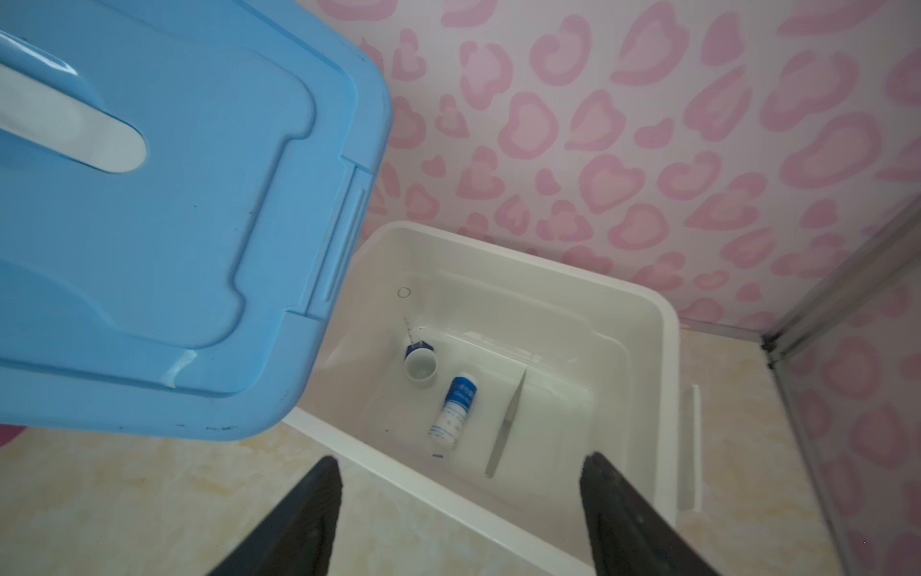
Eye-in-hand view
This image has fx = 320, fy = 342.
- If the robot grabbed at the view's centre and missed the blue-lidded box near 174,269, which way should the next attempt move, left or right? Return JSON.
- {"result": "left"}
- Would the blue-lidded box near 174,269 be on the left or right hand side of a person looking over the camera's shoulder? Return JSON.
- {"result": "left"}
